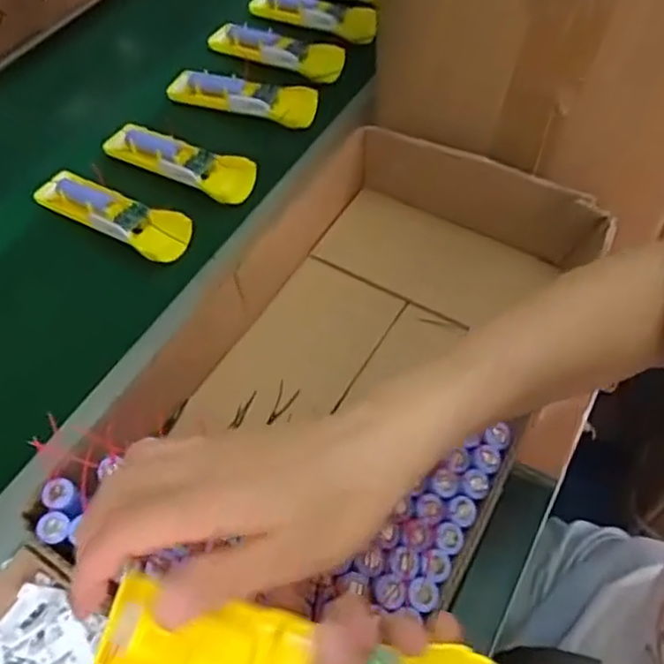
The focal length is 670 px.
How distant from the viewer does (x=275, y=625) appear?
0.969ft

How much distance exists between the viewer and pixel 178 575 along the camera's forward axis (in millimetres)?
272

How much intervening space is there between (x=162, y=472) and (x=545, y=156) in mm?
392

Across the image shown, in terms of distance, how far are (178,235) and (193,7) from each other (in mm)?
505

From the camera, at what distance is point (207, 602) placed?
0.902ft

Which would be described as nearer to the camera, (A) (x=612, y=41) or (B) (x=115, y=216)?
(A) (x=612, y=41)

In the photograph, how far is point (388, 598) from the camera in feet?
1.21

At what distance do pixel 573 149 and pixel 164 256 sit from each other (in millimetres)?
347

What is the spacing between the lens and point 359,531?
0.29 metres

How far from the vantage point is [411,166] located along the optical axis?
0.59 meters

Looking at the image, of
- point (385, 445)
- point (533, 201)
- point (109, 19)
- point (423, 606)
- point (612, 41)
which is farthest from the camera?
point (109, 19)

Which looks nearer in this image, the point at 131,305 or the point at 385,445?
the point at 385,445

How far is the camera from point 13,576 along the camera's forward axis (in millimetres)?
393

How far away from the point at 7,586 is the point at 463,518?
0.27 meters

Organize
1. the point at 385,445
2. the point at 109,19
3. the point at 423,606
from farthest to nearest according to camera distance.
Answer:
the point at 109,19 > the point at 423,606 > the point at 385,445

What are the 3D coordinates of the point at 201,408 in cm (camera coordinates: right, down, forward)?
(-11.5, 6.7, 59.3)

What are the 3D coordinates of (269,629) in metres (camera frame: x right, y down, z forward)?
(-0.027, 0.130, 0.295)

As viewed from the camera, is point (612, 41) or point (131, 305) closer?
point (612, 41)

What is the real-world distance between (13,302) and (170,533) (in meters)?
0.59

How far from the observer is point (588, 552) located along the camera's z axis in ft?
1.86

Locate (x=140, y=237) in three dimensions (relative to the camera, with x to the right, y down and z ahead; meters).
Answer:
(-0.169, -0.084, 0.594)

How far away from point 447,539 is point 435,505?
2.1 centimetres

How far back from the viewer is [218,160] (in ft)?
2.12
